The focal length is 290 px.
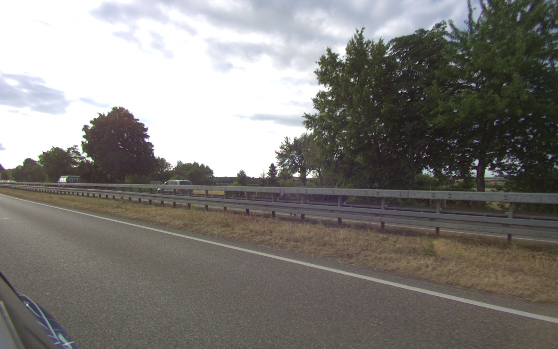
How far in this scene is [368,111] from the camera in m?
17.8

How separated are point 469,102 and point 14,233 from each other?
1685 centimetres

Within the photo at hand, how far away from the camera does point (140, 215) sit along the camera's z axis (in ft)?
37.2

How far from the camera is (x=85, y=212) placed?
1328cm

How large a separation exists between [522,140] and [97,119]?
182 ft

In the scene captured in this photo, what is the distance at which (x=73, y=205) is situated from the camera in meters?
15.9

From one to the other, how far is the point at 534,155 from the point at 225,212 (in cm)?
1555

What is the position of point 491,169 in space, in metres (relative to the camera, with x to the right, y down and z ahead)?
(11.74, -0.20, 15.72)

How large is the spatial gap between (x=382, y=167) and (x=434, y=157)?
3383mm

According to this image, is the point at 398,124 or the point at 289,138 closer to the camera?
the point at 398,124

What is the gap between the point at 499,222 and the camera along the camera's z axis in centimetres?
585

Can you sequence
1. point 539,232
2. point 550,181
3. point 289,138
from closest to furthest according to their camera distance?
point 539,232, point 550,181, point 289,138

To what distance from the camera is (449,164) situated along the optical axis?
54.9ft

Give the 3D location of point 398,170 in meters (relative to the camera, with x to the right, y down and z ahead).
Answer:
(8.22, -0.18, 19.16)

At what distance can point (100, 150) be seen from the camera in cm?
4481

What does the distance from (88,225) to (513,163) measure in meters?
21.2

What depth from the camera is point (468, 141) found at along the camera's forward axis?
1576cm

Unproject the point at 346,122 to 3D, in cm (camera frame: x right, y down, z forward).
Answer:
(490, -339, 1968)

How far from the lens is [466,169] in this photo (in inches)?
648

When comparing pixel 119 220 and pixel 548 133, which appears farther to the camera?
pixel 548 133

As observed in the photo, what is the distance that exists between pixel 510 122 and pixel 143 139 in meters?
49.4

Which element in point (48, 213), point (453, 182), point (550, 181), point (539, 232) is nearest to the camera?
point (539, 232)

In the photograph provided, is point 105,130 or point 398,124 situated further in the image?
point 105,130
